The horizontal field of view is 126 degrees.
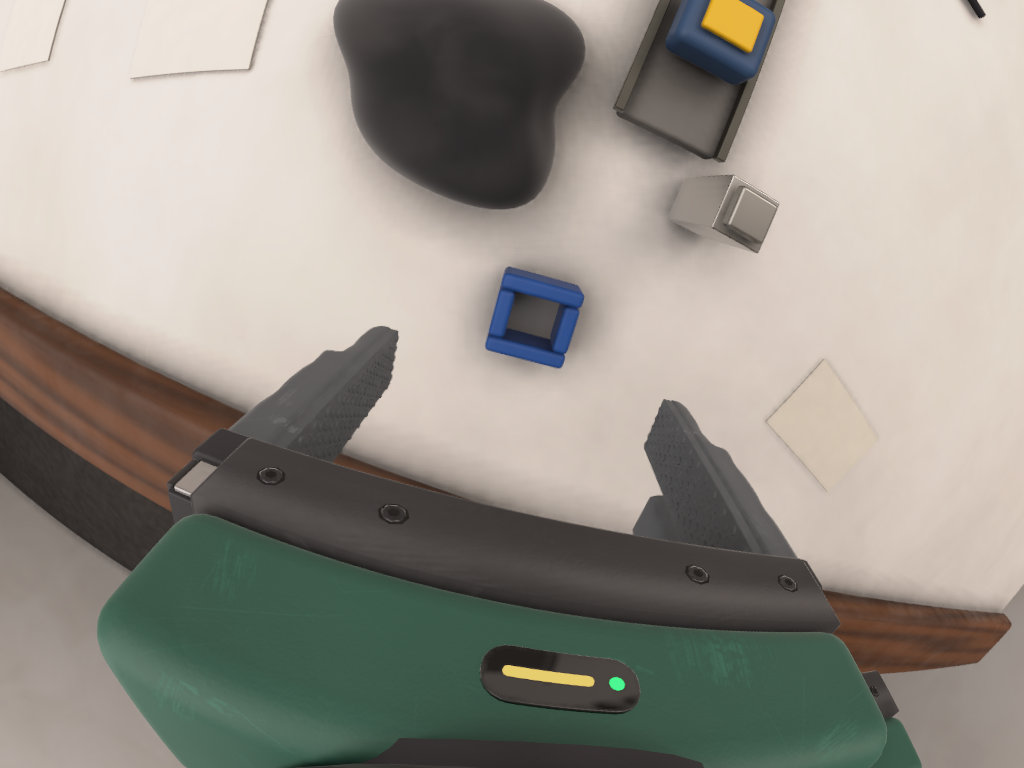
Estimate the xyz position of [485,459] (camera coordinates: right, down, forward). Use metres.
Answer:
(-0.020, 0.057, 0.349)

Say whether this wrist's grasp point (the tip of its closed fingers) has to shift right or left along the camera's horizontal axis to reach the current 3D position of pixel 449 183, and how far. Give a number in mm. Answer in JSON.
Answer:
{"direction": "left", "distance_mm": 39}

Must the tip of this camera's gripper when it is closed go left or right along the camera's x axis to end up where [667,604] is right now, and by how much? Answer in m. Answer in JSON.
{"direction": "right", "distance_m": 0.017}

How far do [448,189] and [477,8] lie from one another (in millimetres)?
107

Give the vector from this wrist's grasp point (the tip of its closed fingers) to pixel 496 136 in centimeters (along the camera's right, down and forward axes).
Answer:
(-1.4, -13.0, 3.0)

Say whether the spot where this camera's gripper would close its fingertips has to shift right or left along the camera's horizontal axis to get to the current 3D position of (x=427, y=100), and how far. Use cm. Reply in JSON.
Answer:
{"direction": "left", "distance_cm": 5.0}

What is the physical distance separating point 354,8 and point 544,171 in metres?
0.152

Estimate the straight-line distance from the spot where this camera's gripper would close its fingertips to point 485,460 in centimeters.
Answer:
17.4

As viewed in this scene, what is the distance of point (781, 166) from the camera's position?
0.256 metres

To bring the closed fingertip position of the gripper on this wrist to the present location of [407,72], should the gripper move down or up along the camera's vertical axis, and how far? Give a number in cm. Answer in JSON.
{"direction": "up", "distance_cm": 16.7}

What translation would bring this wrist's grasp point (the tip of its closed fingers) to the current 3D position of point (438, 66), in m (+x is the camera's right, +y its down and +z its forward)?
(-0.044, -0.168, 0.016)

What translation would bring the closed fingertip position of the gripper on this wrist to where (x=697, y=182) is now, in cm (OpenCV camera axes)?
(10.1, -11.9, 5.0)

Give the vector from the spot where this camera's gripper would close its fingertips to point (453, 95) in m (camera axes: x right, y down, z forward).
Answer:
(-0.036, -0.152, 0.022)

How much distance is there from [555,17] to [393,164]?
12.6 centimetres

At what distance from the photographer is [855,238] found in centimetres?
27.0

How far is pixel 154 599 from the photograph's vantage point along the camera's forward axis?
3.8 centimetres

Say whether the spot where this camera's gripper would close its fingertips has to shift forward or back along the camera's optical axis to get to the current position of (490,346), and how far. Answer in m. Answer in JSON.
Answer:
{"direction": "forward", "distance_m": 0.097}

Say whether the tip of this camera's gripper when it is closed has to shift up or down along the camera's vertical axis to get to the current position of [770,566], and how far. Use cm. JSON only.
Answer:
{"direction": "down", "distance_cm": 3.2}

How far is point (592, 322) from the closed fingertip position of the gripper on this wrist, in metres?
0.136

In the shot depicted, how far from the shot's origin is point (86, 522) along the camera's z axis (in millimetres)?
1459
